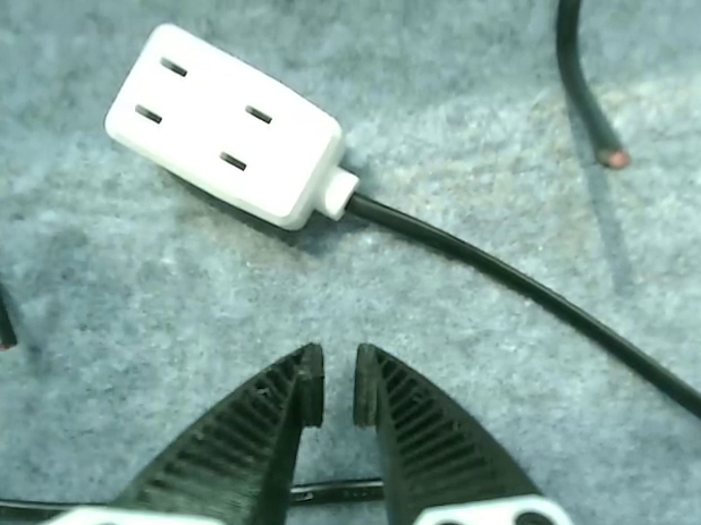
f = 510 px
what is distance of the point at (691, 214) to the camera Maybe 12.3cm.
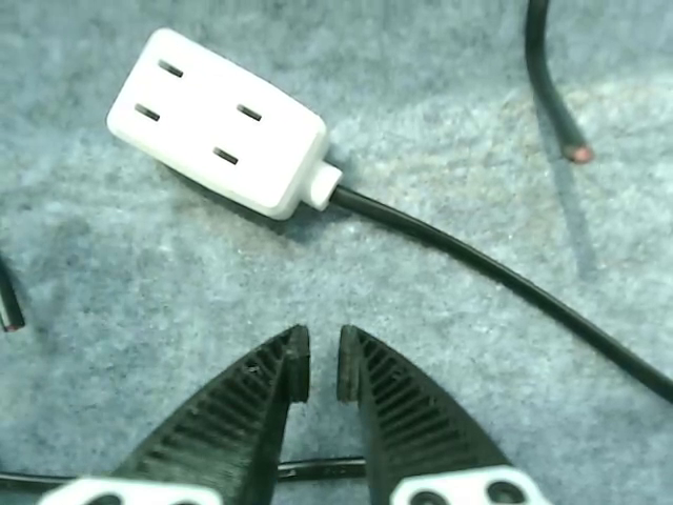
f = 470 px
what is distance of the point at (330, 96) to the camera Maybe 13.4cm.
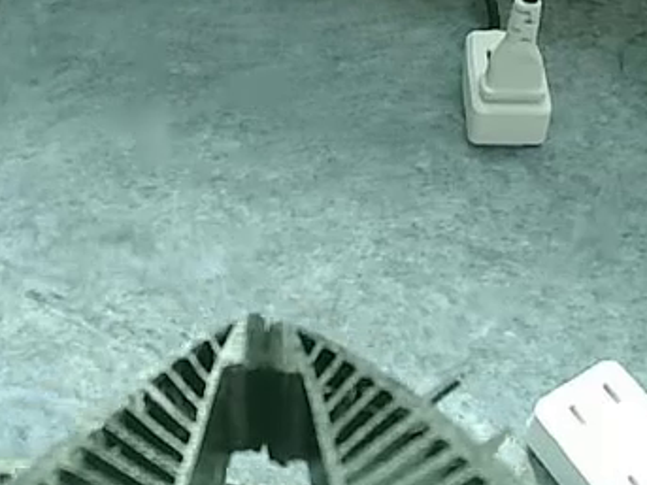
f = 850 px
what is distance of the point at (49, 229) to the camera Maybe 30.4cm.
